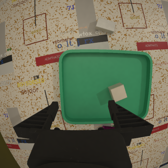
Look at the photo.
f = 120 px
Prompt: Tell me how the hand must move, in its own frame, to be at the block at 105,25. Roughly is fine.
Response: right: 45 mm, up: 110 mm, forward: 136 mm

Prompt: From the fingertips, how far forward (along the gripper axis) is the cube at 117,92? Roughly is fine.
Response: 93 mm

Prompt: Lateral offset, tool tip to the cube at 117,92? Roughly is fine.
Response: right: 69 mm

